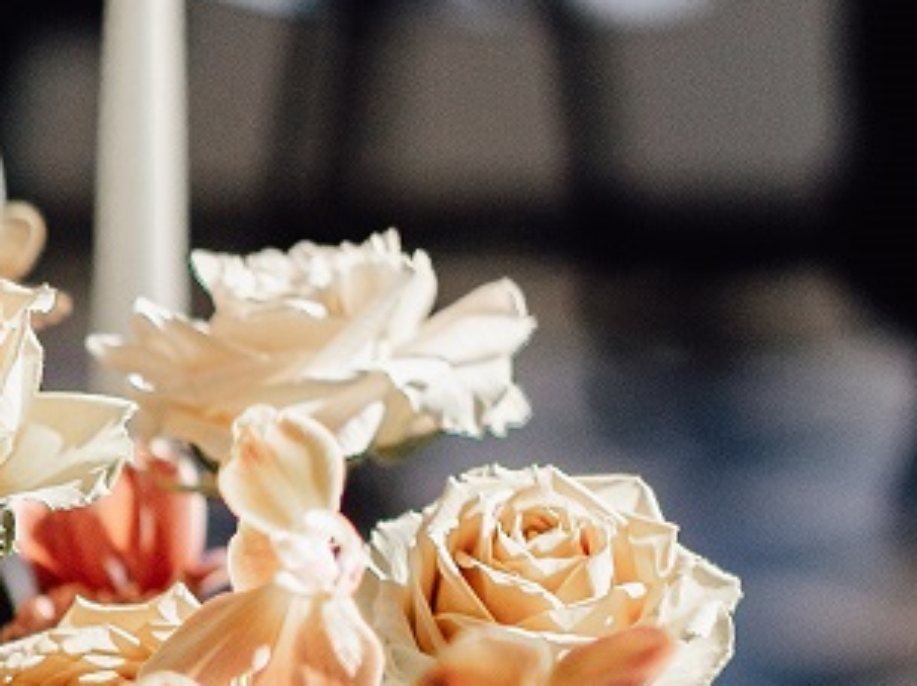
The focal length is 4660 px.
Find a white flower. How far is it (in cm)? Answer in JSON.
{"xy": [326, 350], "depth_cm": 90.8}
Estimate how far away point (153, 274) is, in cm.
104.8
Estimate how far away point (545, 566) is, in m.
0.844
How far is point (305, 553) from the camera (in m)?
0.816
